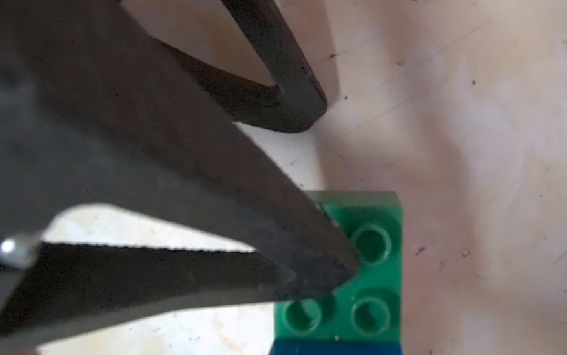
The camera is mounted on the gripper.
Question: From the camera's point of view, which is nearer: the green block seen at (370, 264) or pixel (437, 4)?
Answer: the green block seen at (370, 264)

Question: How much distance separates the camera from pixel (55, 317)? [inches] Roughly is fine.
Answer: approximately 3 in

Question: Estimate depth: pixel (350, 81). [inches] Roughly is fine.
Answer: approximately 5 in

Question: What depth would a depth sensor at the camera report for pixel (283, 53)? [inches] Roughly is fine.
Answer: approximately 5 in

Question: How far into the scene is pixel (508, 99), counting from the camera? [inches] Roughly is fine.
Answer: approximately 5 in

